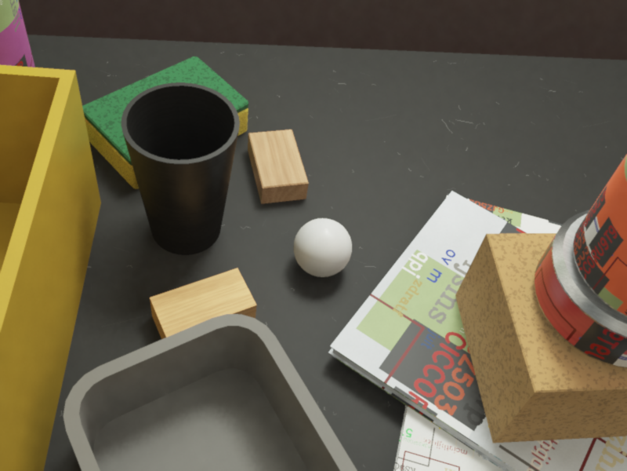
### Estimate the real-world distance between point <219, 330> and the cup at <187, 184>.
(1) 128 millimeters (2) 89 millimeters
2

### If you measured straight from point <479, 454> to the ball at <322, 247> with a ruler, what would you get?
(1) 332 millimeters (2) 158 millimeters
2

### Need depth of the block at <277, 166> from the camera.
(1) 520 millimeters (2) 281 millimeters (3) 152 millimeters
1

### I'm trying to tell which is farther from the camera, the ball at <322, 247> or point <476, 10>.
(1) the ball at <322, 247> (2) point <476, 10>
2

